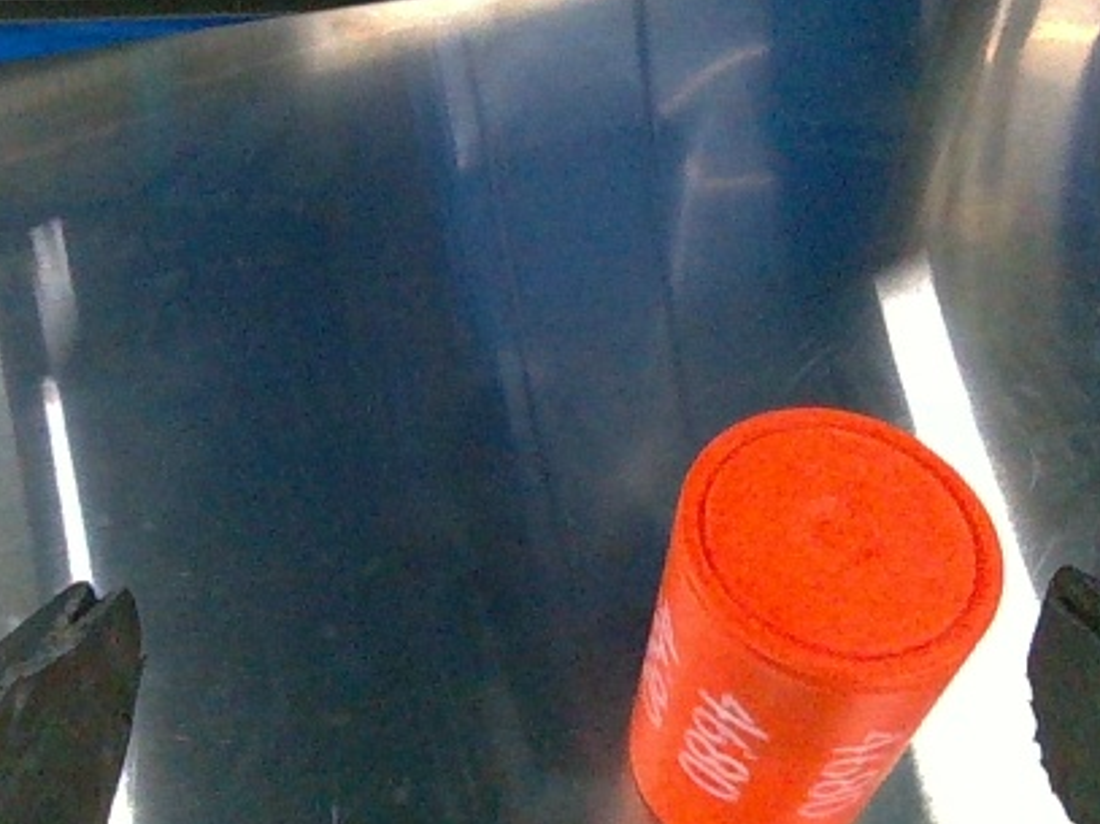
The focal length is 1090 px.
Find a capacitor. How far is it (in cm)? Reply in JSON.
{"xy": [814, 638], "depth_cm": 15.1}
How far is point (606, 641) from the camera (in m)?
0.240
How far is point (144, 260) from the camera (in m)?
0.343
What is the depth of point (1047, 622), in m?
0.099
